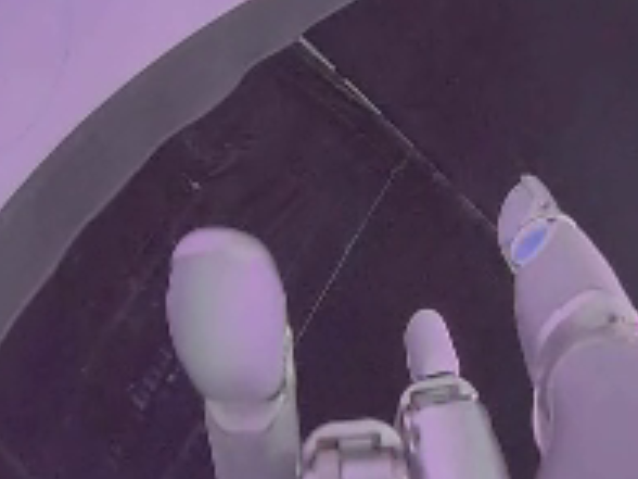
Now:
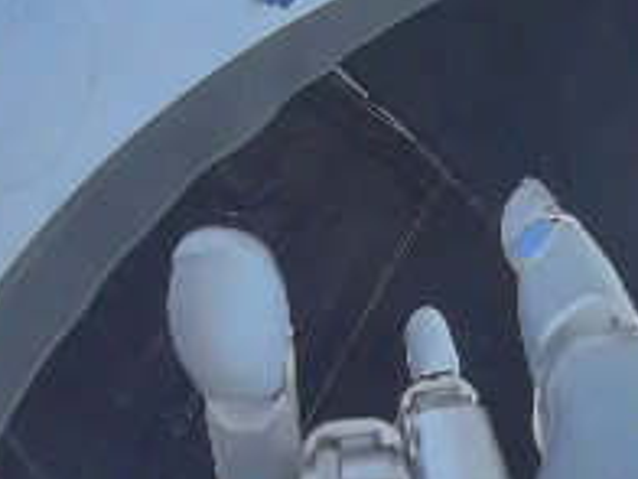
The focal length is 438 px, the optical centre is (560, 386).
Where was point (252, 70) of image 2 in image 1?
[216, 41]
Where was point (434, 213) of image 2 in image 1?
[397, 187]
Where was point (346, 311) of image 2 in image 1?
[308, 283]
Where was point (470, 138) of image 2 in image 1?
[434, 114]
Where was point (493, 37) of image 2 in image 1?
[459, 14]
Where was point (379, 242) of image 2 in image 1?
[341, 216]
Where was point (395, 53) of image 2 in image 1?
[362, 27]
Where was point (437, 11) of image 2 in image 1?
out of view
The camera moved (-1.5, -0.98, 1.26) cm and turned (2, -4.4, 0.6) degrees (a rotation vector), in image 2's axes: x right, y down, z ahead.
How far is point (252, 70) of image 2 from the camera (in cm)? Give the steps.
Same point in image 1: (216, 41)
Lens distortion: too large to triangulate
Estimated depth ≈ 22.3 cm
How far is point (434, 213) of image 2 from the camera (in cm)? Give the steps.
Same point in image 1: (397, 187)
Lens distortion: too large to triangulate
Estimated depth ≈ 91.1 cm
